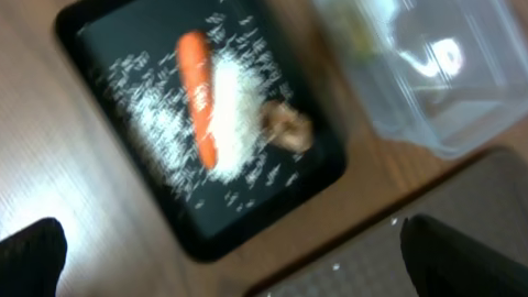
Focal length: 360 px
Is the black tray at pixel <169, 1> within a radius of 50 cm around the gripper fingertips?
Yes.
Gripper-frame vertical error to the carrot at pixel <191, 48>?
Down 3.0 cm.
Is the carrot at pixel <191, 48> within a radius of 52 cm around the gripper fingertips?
Yes.
